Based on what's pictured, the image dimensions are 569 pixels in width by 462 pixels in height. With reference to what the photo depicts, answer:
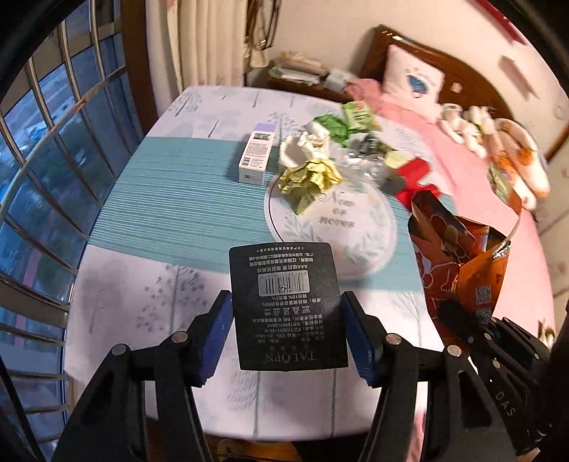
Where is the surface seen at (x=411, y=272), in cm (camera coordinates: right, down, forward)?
(18.6, 4.6, 27.9)

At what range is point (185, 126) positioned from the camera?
34.6 cm

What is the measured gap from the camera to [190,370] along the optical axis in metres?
0.06

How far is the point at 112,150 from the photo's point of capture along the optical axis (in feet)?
1.72

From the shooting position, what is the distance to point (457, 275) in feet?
0.36

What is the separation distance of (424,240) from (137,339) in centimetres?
29.5

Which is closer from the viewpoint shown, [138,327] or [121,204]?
[138,327]

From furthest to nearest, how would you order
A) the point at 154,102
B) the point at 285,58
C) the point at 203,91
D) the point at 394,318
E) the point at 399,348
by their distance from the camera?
the point at 285,58, the point at 154,102, the point at 203,91, the point at 394,318, the point at 399,348

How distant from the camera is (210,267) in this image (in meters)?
0.24

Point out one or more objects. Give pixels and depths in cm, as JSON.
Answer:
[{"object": "table", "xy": [171, 199], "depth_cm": 27.2}, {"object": "flat black packet", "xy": [287, 306], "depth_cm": 10.3}]

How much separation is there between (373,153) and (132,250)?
0.40 metres

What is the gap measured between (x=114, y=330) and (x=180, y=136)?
0.33 metres

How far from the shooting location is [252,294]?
105 mm

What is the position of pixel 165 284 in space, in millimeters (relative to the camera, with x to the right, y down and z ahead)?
(-135, 51, 222)

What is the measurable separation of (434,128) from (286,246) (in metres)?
1.28

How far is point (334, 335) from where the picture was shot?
9.8 cm

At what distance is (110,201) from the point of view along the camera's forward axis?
25.3 centimetres

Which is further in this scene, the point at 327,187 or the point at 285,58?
the point at 285,58
